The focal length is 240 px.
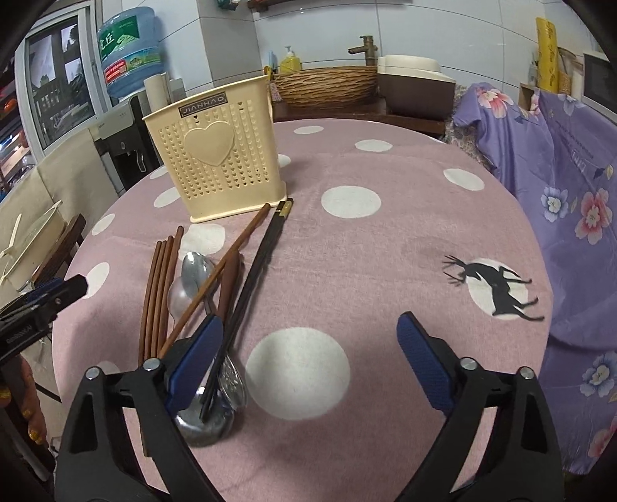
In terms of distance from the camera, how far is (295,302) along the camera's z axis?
0.605ft

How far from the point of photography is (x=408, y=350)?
0.09 meters

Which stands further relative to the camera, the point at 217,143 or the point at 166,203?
the point at 166,203

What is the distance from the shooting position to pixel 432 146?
1.227ft

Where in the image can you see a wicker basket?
[328,85]

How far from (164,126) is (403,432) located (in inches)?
13.04

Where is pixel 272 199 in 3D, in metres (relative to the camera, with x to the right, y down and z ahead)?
(-0.044, -0.061, 0.282)

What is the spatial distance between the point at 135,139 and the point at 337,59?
2.994ft

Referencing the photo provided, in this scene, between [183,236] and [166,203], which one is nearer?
[183,236]

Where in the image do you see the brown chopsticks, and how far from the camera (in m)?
(156,294), 0.203 m

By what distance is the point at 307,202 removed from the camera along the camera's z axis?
0.28 m

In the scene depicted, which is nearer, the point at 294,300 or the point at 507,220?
the point at 294,300

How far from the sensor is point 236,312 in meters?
0.17

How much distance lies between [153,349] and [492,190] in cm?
45.0

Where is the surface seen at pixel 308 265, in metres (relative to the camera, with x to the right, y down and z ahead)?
(0.000, 0.014, 0.210)

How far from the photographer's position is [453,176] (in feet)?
0.97

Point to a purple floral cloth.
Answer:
(571, 216)

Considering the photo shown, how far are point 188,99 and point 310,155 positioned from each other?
0.24 meters

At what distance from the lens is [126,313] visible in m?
0.19

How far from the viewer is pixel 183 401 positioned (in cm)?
6.2
